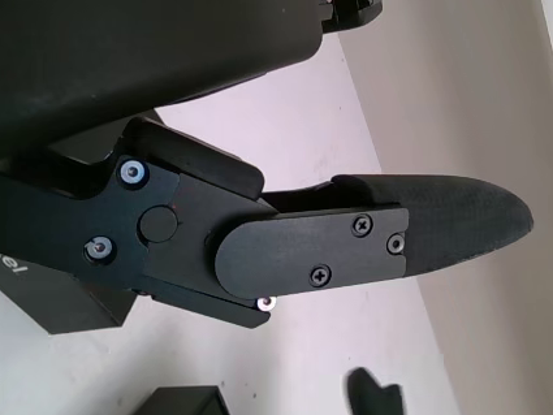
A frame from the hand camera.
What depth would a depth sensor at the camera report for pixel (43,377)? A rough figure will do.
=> 17 centimetres.
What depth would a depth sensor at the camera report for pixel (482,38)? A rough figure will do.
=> 49 centimetres.
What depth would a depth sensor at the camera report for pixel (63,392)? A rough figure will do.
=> 17 centimetres.
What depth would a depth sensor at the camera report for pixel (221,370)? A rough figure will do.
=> 25 centimetres.
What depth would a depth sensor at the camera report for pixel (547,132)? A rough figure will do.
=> 50 centimetres.
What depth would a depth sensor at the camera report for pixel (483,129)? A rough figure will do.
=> 52 centimetres.
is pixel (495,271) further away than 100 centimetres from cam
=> No.
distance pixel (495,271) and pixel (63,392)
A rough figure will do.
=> 50 centimetres.
